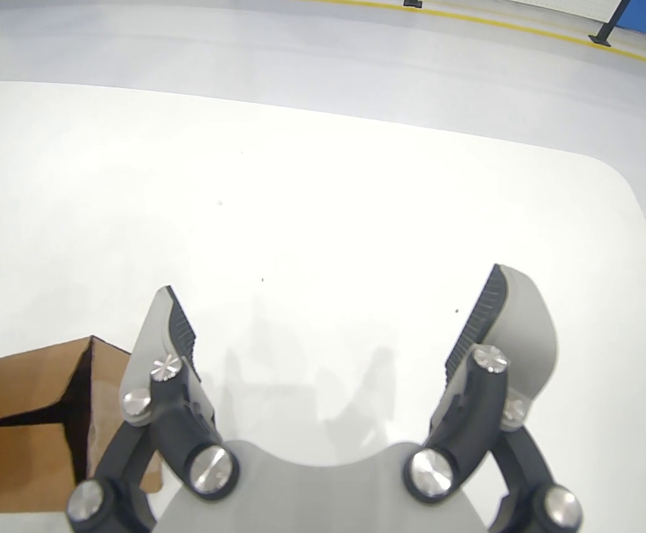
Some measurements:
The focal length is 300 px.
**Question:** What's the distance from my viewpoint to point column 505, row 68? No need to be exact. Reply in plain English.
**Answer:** The camera is 1.8 m from point column 505, row 68.

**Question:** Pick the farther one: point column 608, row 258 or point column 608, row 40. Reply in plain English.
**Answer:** Farther: point column 608, row 40

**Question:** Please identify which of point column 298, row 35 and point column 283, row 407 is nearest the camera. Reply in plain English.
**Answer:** Closer: point column 283, row 407

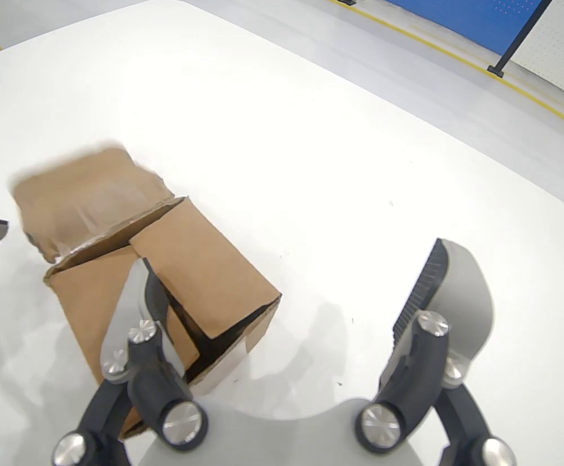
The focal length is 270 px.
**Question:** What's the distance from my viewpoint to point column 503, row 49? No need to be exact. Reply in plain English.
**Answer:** The camera is 2.1 m from point column 503, row 49.

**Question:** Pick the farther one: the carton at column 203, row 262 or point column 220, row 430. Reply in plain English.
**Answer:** Farther: the carton at column 203, row 262

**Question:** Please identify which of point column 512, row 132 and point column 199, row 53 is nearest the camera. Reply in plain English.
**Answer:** Closer: point column 199, row 53

